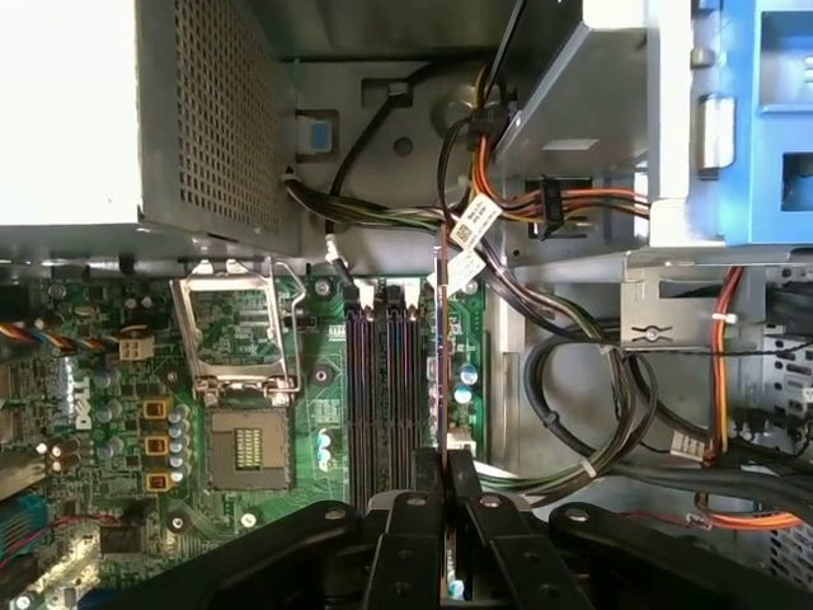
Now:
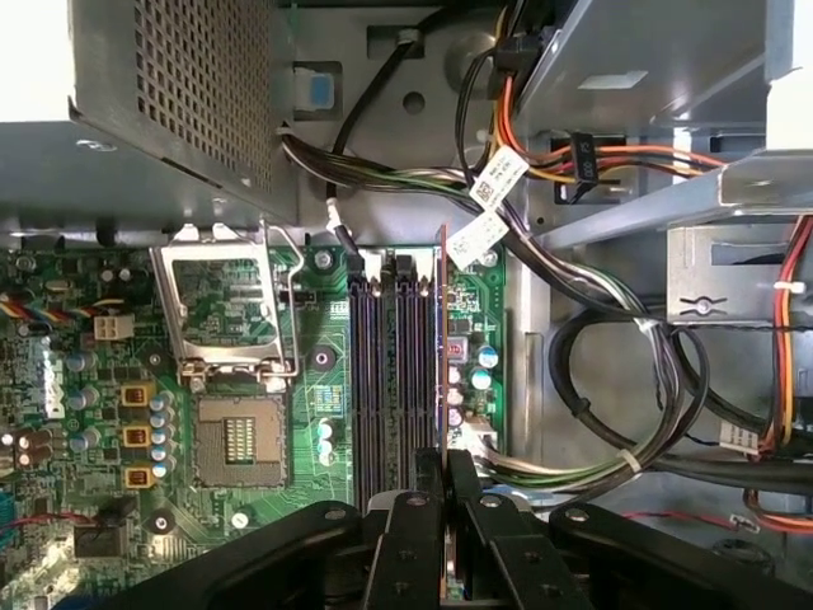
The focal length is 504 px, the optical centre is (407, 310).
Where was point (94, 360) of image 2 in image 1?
[118, 377]
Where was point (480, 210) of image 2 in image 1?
[460, 248]
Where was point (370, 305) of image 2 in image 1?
[364, 329]
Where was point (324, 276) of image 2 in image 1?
[323, 302]
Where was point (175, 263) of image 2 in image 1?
[192, 293]
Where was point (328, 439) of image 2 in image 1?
[327, 447]
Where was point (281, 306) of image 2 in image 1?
[285, 330]
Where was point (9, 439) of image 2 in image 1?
[43, 448]
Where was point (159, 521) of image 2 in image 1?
[176, 521]
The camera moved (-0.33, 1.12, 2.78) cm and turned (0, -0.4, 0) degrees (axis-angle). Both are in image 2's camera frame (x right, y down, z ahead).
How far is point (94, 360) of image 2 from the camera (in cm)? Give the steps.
Match in image 1: (118, 377)
Lens distortion: small
Corrected for the turn = (118, 377) rotated by (0, 0.4, 0) degrees = (123, 377)
Shift in x = 123 - 94 = 29 px
Pixels from centre = 123 - 407 = -284 px
Depth = (focal length * move right - pixels from centre * move ahead) / shift = (504 * (-0.33) - (-284) * 2.78) / 29 = (-166.32 - (-789.52)) / 29 = 623.2 / 29 = 21.5 cm
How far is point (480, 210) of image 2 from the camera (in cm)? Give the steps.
Match in image 1: (460, 248)
Lens distortion: small
Corrected for the turn = (460, 248) rotated by (0, 0.4, 0) degrees = (464, 248)
Shift in y = 248 - 210 = 38 px
Pixels from centre = 248 - 310 = -62 px
Depth = (focal length * move down - pixels from centre * move ahead) / shift = (504 * 1.12 - (-62) * 2.78) / 38 = (564.48 - (-172.36)) / 38 = 736.84 / 38 = 19.4 cm
